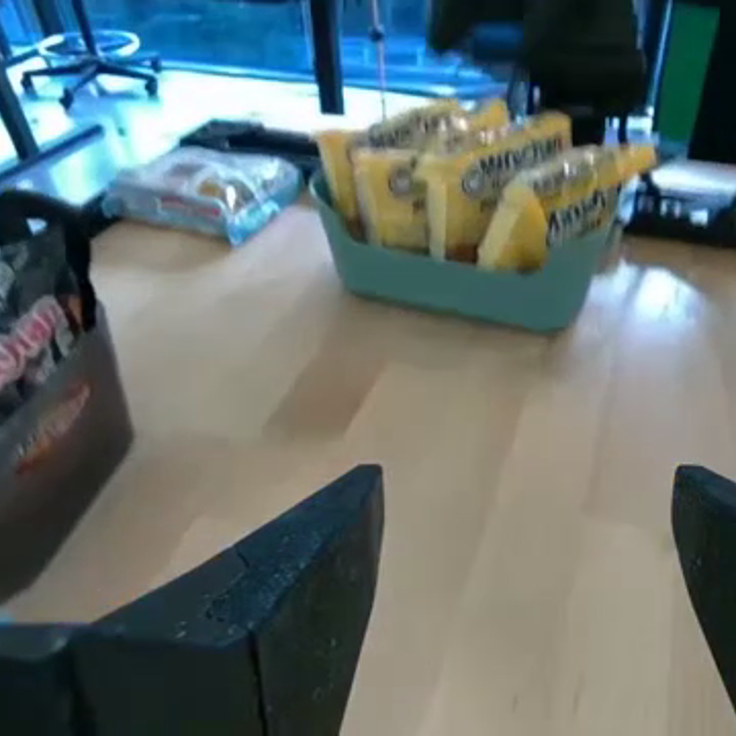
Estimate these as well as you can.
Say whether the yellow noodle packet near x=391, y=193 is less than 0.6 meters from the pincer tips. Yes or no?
yes
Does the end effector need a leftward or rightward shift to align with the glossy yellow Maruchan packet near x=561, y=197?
right
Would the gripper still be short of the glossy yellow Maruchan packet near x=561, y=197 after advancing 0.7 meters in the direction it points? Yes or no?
no
